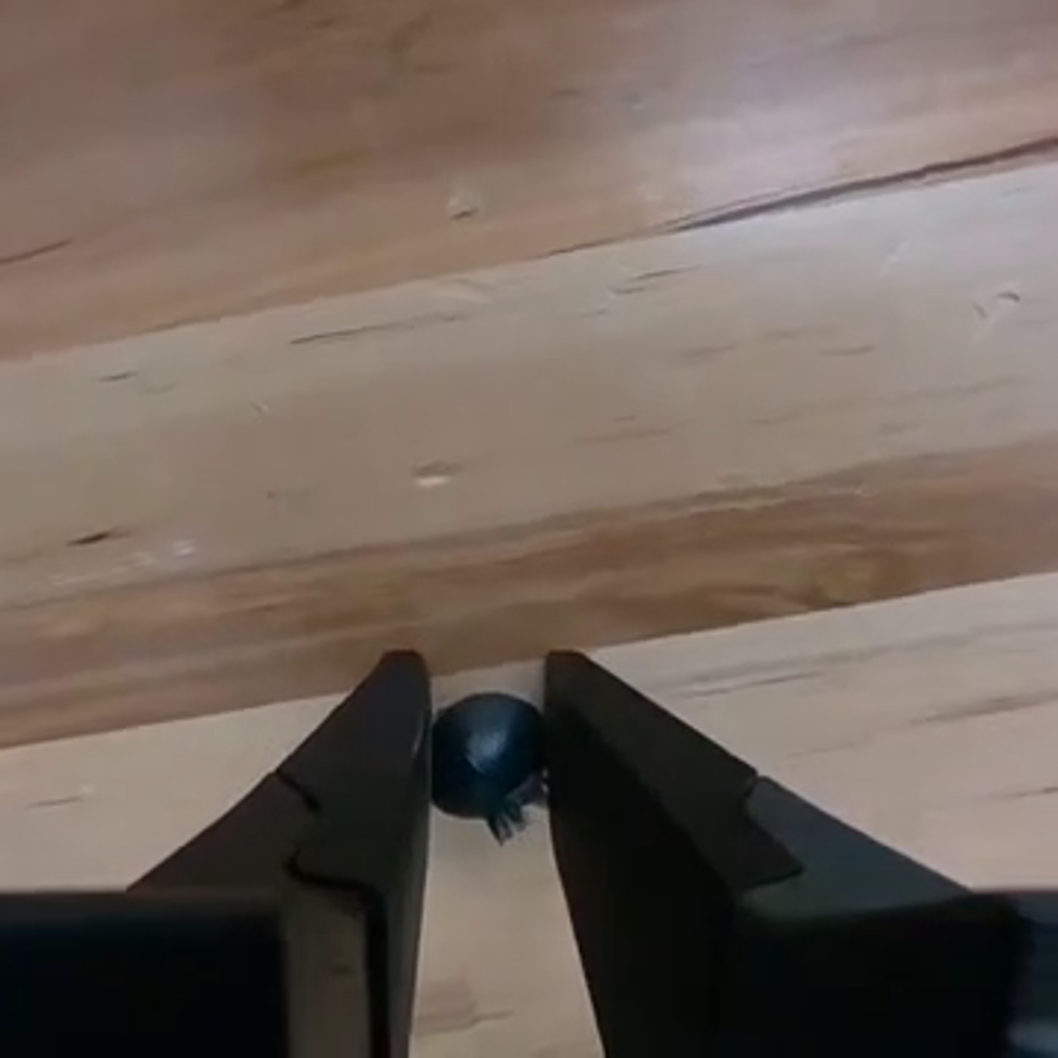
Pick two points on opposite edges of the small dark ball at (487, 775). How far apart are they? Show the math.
Physical size ≈ 1.5 cm
Opposite edges: (487, 695), (487, 821)
Size in the image = 821 - 695 = 126 px
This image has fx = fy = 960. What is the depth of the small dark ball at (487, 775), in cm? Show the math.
Depth = focal length · physical size / size in the image = 960 · 1.5 / 126 = 11.4 cm
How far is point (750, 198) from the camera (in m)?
0.089
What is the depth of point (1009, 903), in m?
0.036
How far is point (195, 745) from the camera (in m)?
0.112
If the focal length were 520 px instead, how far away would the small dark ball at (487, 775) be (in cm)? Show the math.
Depth = focal length · physical size / size in the image = 520 · 1.5 / 126 = 6.2 cm
